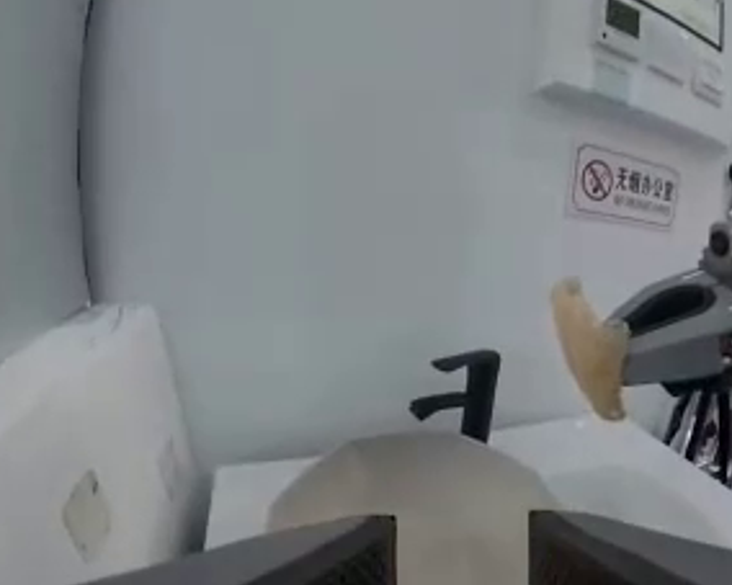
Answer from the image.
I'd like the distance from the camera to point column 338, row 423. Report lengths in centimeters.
56.5 centimeters
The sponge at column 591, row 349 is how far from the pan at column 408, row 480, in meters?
0.334 meters
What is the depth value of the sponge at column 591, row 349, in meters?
0.189 meters
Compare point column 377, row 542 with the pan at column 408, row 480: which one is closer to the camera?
point column 377, row 542
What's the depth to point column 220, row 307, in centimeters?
50.9 centimeters
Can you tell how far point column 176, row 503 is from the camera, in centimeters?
44.3 centimeters
